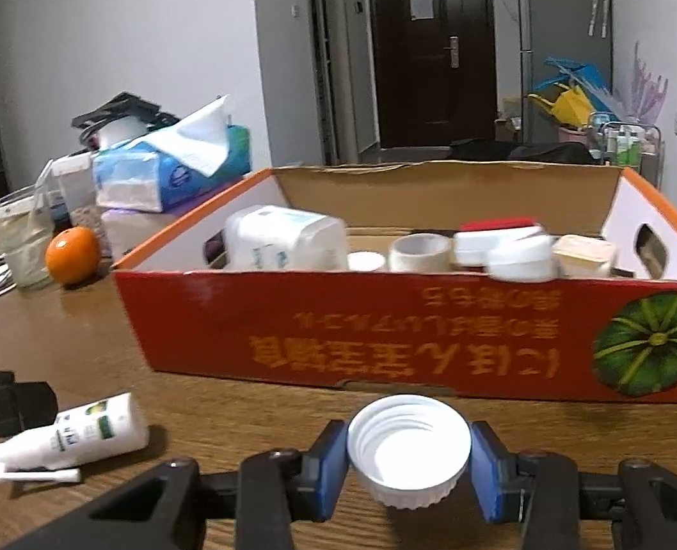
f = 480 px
quick check: the spot at pixel column 351, row 73 or the spot at pixel column 317, row 479 closer to cam?

The spot at pixel column 317, row 479.

quick check: the spot at pixel column 473, row 396 or the spot at pixel column 186, row 99 closer to cam?

The spot at pixel column 473, row 396.

quick check: the spot at pixel column 146, row 253 or the spot at pixel column 93, row 218 closer to cam?

The spot at pixel column 146, row 253.

